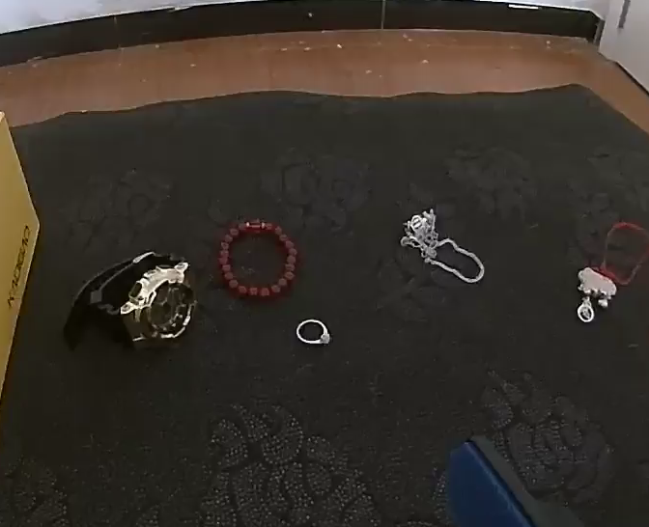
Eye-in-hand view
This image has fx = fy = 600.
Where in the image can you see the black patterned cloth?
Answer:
<296, 520>
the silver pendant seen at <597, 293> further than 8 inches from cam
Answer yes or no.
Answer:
Yes
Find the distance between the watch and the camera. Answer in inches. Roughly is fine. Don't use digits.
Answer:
Fourteen inches
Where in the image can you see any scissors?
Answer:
Can't see any scissors
